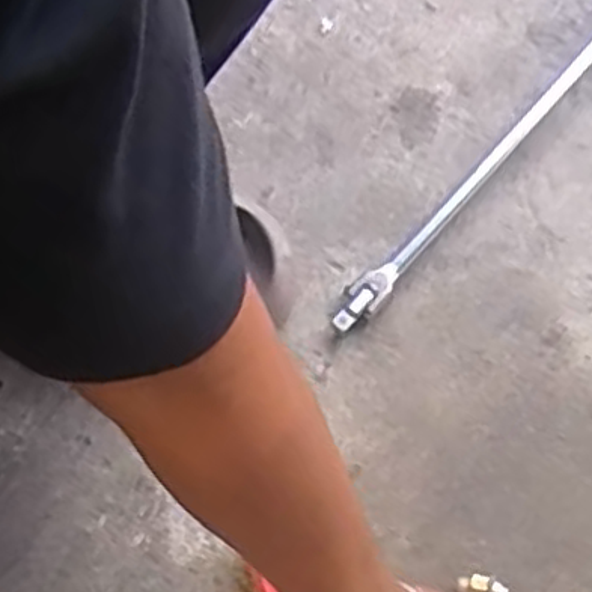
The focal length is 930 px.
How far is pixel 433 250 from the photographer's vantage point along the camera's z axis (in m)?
0.713

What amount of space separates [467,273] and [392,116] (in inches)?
5.60

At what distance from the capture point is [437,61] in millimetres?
774

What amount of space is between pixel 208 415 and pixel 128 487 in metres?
0.344

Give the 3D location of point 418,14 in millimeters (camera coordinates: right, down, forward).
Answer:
(101, -227, 793)

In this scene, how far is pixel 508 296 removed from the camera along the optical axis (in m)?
0.703

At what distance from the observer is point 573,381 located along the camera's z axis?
0.681 metres

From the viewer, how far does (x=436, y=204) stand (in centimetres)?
73.1

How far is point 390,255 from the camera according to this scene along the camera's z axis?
715mm

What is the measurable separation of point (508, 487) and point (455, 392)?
7.9 cm

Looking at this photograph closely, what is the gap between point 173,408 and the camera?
34.6 cm

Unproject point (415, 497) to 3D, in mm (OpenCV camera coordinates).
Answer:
(86, 145, 655)

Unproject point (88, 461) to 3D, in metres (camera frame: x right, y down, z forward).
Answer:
(-0.148, 0.120, 0.672)

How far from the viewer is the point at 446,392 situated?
26.80 inches

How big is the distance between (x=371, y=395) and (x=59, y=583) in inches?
10.15

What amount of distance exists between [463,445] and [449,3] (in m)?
0.368

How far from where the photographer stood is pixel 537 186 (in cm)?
73.2

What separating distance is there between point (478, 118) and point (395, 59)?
84 millimetres
